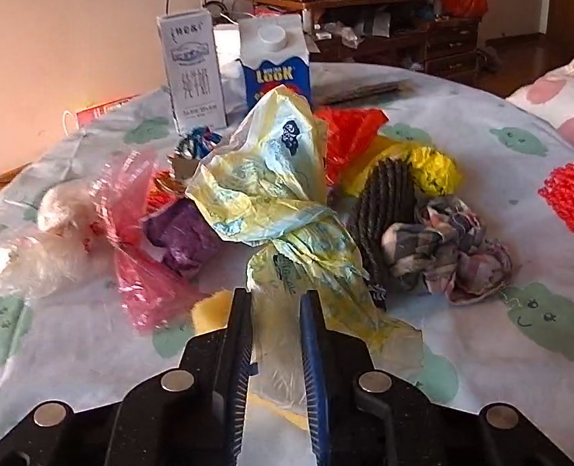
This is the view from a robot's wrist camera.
In the real scene, the spot at pixel (x=264, y=195) and the spot at pixel (x=462, y=41) are separated by 89.0 inches, point to point.
The camera sees the spot at pixel (x=451, y=170) at a depth of 11.0 inches.
Checking the spot at pixel (x=197, y=405) against the spot at pixel (x=287, y=334), the farther from the camera turns out to be the spot at pixel (x=287, y=334).
In the depth comparison of the spot at pixel (x=264, y=195) and the spot at pixel (x=462, y=41), the closer one is the spot at pixel (x=264, y=195).
The estimated depth of the spot at pixel (x=75, y=295) from the camera is 10.2 inches.
